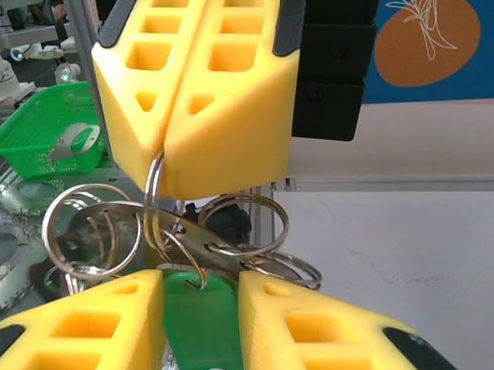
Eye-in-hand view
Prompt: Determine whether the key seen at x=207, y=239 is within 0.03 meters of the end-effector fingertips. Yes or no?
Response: yes

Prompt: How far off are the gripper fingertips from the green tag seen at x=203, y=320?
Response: 0.009 meters

